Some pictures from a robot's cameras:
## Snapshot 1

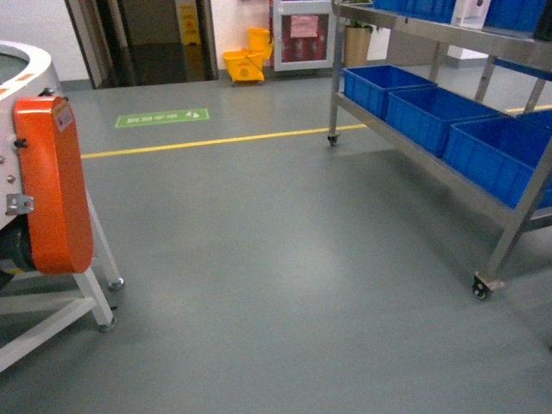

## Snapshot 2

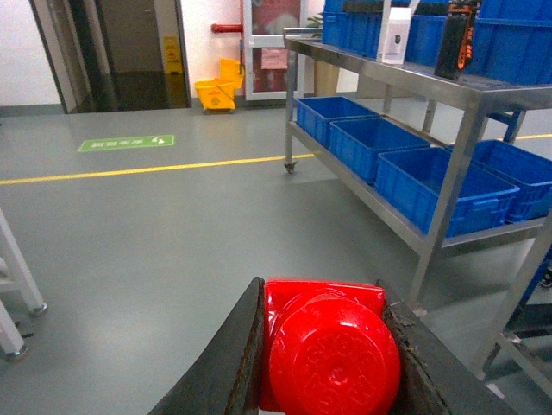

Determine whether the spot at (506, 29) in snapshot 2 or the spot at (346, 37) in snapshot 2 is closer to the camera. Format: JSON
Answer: {"value": "spot at (506, 29) in snapshot 2"}
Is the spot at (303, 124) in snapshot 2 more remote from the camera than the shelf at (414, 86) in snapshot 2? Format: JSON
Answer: {"value": true}
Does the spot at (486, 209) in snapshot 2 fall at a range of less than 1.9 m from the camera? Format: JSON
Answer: {"value": true}
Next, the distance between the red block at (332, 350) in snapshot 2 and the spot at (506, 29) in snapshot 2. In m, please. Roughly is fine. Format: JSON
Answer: {"value_m": 1.4}
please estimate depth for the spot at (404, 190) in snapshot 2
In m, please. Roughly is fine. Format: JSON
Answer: {"value_m": 1.3}
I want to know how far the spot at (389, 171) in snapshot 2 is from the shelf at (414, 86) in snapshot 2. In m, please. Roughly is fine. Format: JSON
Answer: {"value_m": 0.4}
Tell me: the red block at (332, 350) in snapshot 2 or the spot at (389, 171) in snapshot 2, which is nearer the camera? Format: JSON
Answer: {"value": "red block at (332, 350) in snapshot 2"}
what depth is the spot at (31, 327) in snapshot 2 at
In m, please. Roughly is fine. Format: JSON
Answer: {"value_m": 1.3}
